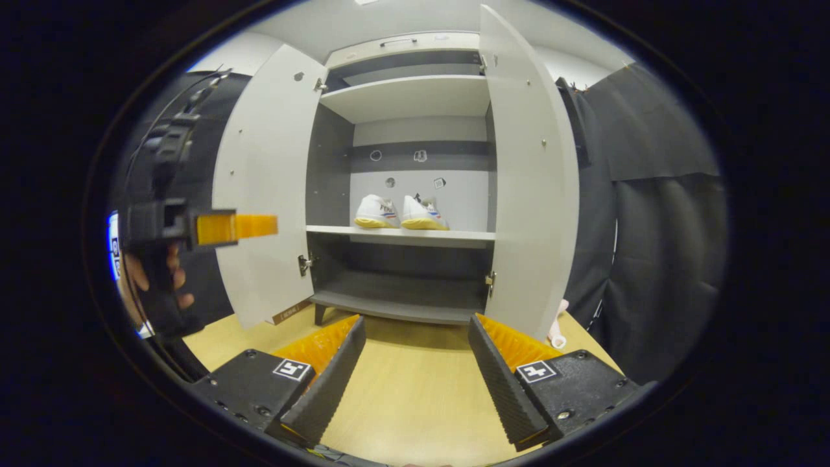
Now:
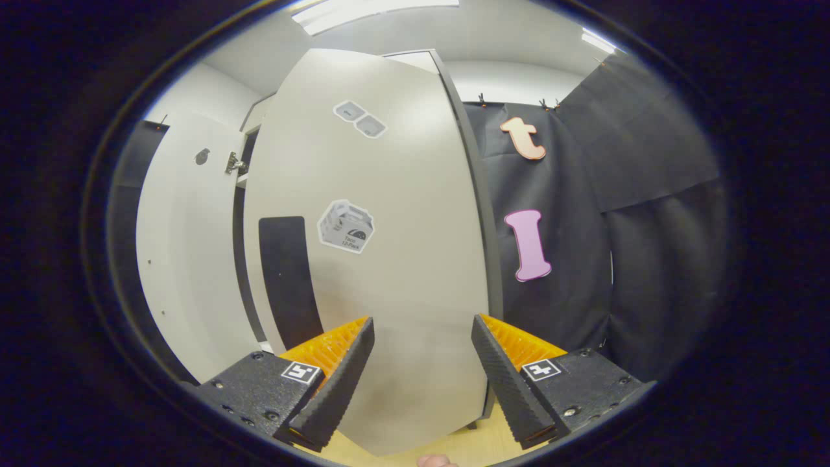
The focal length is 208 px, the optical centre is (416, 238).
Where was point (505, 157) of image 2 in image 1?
hidden
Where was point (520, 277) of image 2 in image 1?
hidden
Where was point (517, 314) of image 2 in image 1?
hidden
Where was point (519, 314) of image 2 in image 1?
hidden
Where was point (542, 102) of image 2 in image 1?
[572, 84]
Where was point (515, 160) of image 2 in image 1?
hidden
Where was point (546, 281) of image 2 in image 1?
hidden
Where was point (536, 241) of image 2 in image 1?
hidden
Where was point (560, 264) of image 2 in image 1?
hidden
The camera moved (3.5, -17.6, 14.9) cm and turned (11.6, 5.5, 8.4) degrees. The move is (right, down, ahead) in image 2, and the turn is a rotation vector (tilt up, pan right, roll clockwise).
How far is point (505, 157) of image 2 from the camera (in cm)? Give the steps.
Same point in image 1: hidden, so can't triangulate
Depth by eye: about 76.4 cm
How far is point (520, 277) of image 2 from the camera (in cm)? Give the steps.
Same point in image 1: hidden, so can't triangulate
Depth by eye: about 70.2 cm
